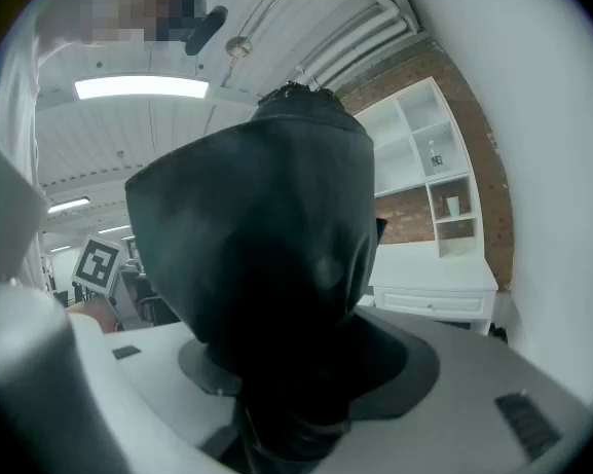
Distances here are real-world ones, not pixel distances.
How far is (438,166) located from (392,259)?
707 millimetres

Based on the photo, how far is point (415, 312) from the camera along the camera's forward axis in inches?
23.88

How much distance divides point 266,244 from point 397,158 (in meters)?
1.340

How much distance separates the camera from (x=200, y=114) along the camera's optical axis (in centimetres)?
156.1

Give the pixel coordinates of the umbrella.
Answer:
(272, 268)

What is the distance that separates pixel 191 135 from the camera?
1863mm

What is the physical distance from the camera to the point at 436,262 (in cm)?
72.0

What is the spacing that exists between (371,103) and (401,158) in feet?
2.040

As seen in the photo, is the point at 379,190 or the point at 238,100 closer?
the point at 379,190

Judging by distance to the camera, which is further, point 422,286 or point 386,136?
point 386,136

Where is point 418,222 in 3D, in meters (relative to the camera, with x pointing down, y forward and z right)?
(-0.114, 1.021, 0.969)

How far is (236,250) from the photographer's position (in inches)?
2.59

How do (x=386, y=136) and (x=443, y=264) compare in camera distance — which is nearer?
(x=443, y=264)

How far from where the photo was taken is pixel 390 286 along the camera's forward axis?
2.315ft

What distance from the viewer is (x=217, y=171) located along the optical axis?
0.058m

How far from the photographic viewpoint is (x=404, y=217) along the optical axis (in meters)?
1.103

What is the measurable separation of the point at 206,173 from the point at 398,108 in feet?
4.082

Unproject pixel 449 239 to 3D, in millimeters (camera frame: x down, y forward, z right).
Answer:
(18, 842, 1125)
